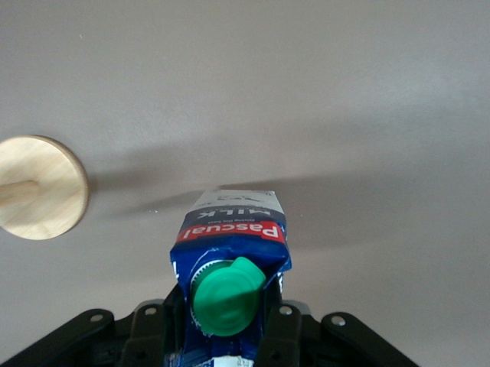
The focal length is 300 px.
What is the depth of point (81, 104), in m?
0.331
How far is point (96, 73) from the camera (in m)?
0.326
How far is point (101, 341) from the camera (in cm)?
10.4
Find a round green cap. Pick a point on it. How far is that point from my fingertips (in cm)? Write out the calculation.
Where the fingertips would meet: at (228, 298), depth ≈ 16.4 cm
Round green cap: at (227, 290), depth ≈ 12.9 cm
Ahead = object depth − fingertip depth = 12.9 − 16.4 = -3.5 cm
Right of the fingertips ≈ 0.1 cm
Down from the fingertips ≈ -1.7 cm
Straight-line distance = √(ahead² + right² + down²) = √((-3.5)² + 0.1² + (-1.7)²) = 3.9 cm
